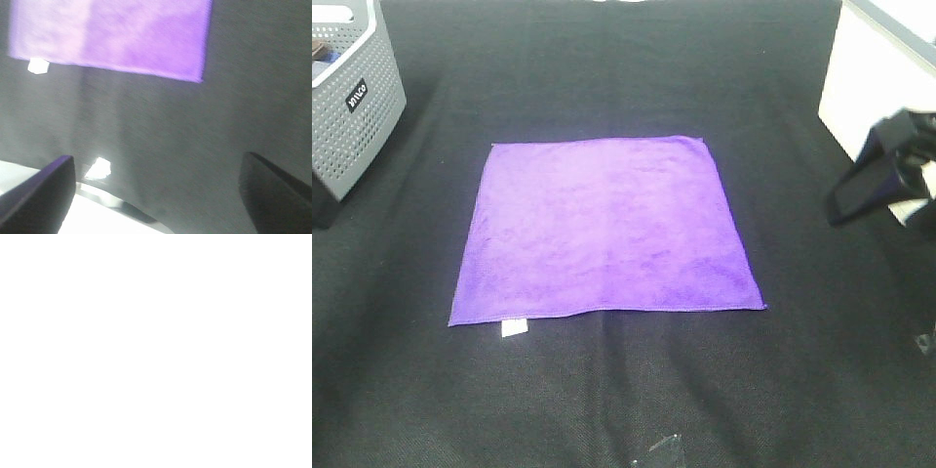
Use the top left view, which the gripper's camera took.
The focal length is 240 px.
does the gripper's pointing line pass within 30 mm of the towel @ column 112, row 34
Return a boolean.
False

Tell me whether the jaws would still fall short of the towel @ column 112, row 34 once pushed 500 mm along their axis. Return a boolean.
False

